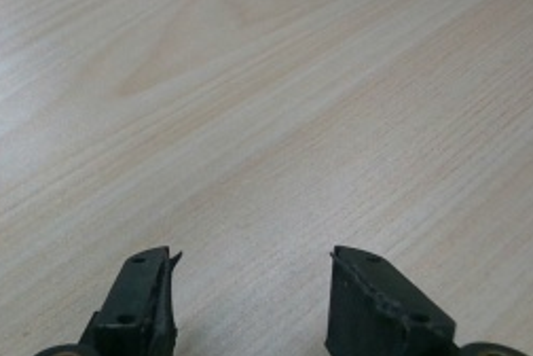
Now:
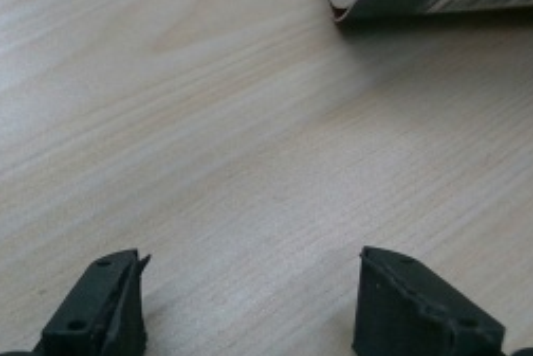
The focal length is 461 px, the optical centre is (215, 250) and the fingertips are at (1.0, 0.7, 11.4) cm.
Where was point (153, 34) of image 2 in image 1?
[120, 80]
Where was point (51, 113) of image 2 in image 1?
[29, 163]
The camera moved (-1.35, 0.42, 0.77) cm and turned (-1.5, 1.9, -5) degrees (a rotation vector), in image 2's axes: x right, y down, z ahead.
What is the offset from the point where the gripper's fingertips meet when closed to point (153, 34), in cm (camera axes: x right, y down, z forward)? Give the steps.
Same point in image 1: (120, 80)
Lens distortion: small
Without the rotation = (120, 80) rotated by (1.5, -1.9, 5) degrees = (119, 56)
Disparity in x = 119 - 153 = -34 px
Pixels from centre = 119 - 215 = -96 px
Depth = (focal length * move right - pixels from centre * move ahead) / disparity = (461 * (-1.35) - (-96) * 0.77) / (-34) = (-622.35 - (-73.92)) / (-34) = -548.43 / (-34) = 16.1 cm
Right of the camera = (x - centre x) * depth / focal length = (153 - 215) * 16.1 / 461 = -2.2 cm
Down from the camera = (y - centre y) * depth / focal length = (34 - 250) * 16.1 / 461 = -7.5 cm
Offset = (right, down, depth) - fingertips = (-2.2, -7.5, 16.1) - (1.0, 0.7, 11.4) = (-3.2, -8.2, 4.7) cm
Between the fingers? no
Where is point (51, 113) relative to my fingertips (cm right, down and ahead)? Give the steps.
Same point in image 1: (29, 163)
Lens distortion: small
Without the rotation = (29, 163) rotated by (1.5, -1.9, 5) degrees = (19, 132)
Disparity in x = 19 - 51 = -32 px
Pixels from centre = 19 - 215 = -196 px
Depth = (focal length * move right - pixels from centre * move ahead) / disparity = (461 * (-1.35) - (-196) * 0.77) / (-32) = (-622.35 - (-150.92)) / (-32) = -471.43 / (-32) = 14.7 cm
Right of the camera = (x - centre x) * depth / focal length = (51 - 215) * 14.7 / 461 = -5.2 cm
Down from the camera = (y - centre y) * depth / focal length = (113 - 250) * 14.7 / 461 = -4.4 cm
Offset = (right, down, depth) - fingertips = (-5.2, -4.4, 14.7) - (1.0, 0.7, 11.4) = (-6.2, -5.1, 3.3) cm
Between the fingers? no
